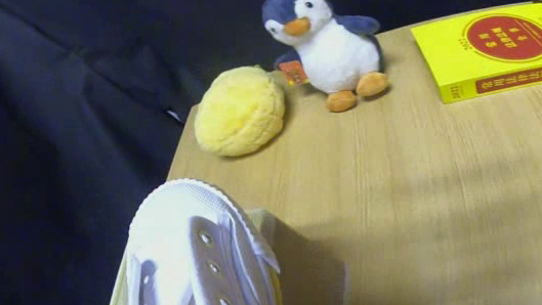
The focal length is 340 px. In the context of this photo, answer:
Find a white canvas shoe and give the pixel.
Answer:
[197, 278]

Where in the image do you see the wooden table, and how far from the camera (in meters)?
[467, 226], 0.303 meters

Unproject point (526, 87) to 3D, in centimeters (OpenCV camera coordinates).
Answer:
(34.1, -11.6, 35.2)

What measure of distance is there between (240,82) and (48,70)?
25.71 inches

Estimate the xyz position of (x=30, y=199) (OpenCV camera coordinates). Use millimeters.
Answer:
(-636, 116, 719)

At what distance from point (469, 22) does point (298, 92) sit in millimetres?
336

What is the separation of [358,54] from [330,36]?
4.9 cm

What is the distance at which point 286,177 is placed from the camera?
1.630 ft

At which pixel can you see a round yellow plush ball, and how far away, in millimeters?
(240, 112), 508 millimeters

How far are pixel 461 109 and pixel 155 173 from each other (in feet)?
2.897

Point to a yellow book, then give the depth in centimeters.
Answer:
(504, 51), 36.4 centimeters

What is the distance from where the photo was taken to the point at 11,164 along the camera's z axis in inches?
27.30

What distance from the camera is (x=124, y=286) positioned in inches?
11.98

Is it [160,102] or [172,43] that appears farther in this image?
[160,102]

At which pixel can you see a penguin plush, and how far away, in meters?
(326,51), 0.466 meters

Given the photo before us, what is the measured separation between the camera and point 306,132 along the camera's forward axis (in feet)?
1.735

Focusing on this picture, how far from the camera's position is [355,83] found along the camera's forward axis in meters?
0.482

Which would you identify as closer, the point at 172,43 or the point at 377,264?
the point at 377,264

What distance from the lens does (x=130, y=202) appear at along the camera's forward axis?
3.145 feet

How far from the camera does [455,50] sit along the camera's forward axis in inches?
16.31

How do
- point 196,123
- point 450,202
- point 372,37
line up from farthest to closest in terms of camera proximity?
1. point 196,123
2. point 372,37
3. point 450,202

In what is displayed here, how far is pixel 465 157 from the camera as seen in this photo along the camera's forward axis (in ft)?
1.159
